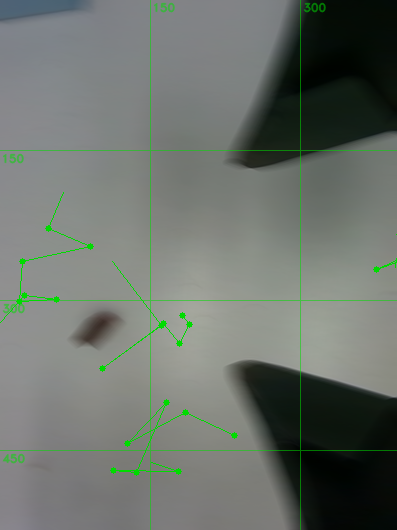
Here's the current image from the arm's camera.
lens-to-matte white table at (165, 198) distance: 32.5 centimeters
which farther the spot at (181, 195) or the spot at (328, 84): The spot at (181, 195)
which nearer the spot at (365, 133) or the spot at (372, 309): The spot at (365, 133)
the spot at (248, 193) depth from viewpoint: 31.6 centimeters
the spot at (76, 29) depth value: 32.0 centimeters
